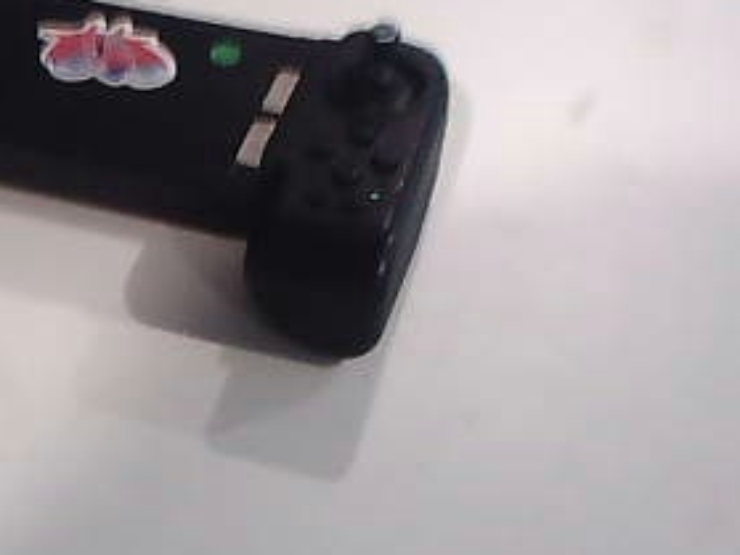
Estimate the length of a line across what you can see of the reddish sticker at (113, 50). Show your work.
Actual size ≈ 4.3 cm
Opposite edges: (45, 44), (174, 57)
Size in the image = sqrt((174 - 45)^2 + (57 - 44)^2) = 130 px
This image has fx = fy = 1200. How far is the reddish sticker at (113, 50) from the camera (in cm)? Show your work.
Distance = focal length * actual size / size in the image = 1200 * 4.3 / 130 = 39.7 cm
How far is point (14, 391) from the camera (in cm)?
33.5
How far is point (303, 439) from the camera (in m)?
0.321
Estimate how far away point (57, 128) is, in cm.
36.7
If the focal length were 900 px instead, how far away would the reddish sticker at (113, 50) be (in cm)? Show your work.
Distance = focal length * actual size / size in the image = 900 * 4.3 / 130 = 29.8 cm
